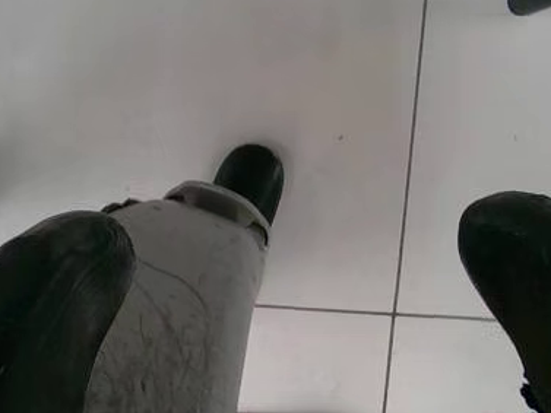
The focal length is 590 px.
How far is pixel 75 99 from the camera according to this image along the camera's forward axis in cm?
58.0

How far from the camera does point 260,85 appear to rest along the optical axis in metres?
0.590

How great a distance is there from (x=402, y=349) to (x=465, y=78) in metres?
0.294

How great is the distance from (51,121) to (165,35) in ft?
0.478

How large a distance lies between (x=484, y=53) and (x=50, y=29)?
0.442 metres

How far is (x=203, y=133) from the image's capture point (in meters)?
0.591

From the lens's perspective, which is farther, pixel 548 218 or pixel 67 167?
pixel 67 167

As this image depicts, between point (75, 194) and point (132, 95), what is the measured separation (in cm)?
11.8

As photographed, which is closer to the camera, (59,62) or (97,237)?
(97,237)

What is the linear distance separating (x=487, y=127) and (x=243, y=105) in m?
0.253

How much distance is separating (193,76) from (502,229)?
52.4 cm

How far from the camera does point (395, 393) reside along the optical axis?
2.120ft

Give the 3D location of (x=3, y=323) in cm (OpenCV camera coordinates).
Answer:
(-3.0, 1.3, 6.5)

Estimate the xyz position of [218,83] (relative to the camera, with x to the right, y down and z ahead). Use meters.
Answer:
(-0.059, -0.125, 0.587)

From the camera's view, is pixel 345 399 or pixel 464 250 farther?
pixel 345 399

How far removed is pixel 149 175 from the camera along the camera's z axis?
594mm

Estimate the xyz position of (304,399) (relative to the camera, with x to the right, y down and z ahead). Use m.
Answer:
(0.030, 0.204, 0.638)

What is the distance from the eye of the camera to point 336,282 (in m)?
0.615

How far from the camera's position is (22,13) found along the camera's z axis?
56.5 centimetres

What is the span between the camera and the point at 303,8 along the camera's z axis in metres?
0.583

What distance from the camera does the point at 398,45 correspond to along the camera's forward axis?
59.2 centimetres
